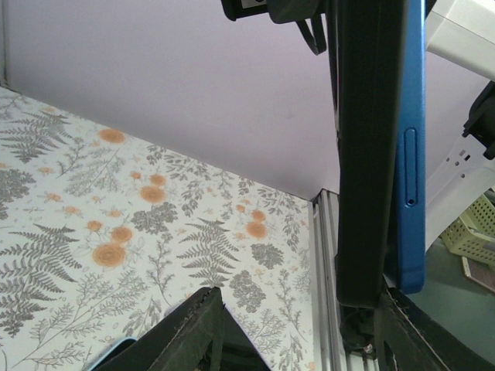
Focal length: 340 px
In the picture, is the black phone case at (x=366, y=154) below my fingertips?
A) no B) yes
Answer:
A
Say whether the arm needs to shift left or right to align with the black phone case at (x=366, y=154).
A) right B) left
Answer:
A
